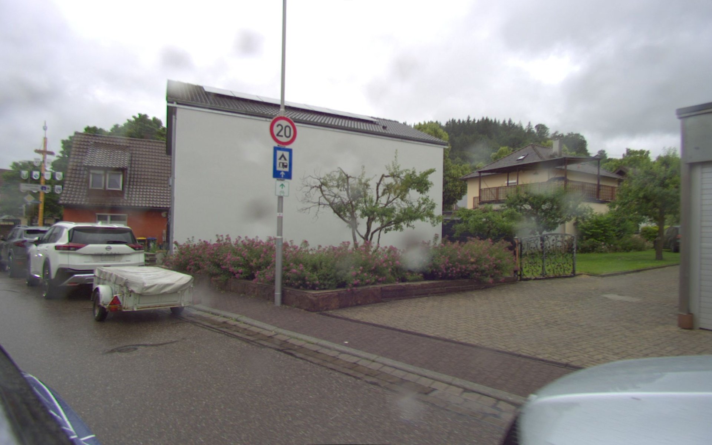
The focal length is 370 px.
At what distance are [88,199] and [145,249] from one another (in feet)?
58.6

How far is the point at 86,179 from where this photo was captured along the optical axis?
24.0 m

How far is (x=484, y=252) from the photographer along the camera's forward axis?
9.15m

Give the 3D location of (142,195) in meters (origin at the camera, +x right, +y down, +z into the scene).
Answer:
(-13.77, -1.68, 24.50)

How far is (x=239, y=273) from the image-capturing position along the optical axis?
9085mm

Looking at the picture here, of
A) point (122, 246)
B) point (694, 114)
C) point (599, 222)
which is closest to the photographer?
point (694, 114)

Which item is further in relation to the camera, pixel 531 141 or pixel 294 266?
pixel 531 141

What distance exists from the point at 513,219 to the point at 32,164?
51433 millimetres

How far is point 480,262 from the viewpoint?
354 inches

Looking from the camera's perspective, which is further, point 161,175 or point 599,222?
point 161,175

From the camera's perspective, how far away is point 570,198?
16101 millimetres

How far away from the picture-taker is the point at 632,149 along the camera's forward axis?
67183 millimetres

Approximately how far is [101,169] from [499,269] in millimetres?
24527

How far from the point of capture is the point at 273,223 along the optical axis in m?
13.5

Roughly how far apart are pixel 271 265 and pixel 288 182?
21.3 feet

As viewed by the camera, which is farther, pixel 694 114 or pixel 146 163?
pixel 146 163

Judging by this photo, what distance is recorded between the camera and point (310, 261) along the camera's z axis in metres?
7.41

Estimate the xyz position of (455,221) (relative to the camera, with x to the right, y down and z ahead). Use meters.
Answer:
(4.68, 0.01, 16.42)

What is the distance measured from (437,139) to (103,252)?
13910 millimetres

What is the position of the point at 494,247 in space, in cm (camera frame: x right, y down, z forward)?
(378, 67, 973)

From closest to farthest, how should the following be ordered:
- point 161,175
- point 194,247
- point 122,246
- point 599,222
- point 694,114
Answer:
1. point 694,114
2. point 122,246
3. point 194,247
4. point 599,222
5. point 161,175

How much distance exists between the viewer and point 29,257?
10192 millimetres

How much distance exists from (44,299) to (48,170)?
157ft
